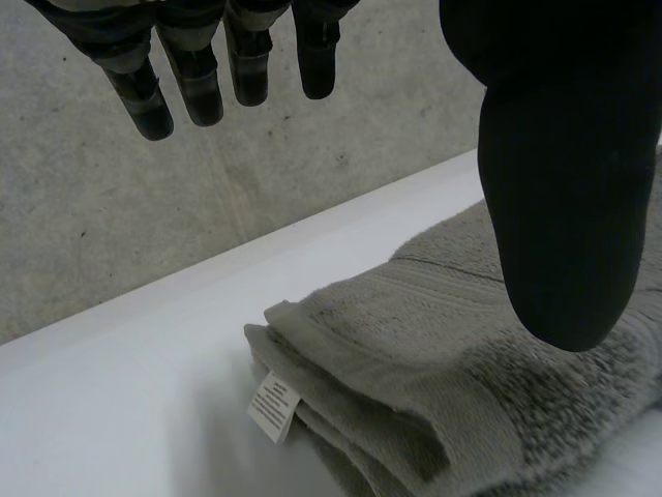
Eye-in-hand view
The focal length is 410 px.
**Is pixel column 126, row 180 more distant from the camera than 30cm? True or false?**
true

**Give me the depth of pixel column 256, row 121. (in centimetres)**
approximately 62.4cm

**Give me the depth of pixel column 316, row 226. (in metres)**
approximately 0.664m

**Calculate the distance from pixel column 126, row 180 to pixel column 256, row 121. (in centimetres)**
approximately 20.7cm

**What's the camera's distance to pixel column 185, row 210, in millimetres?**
approximately 605mm

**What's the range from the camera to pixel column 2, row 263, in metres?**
approximately 0.537m

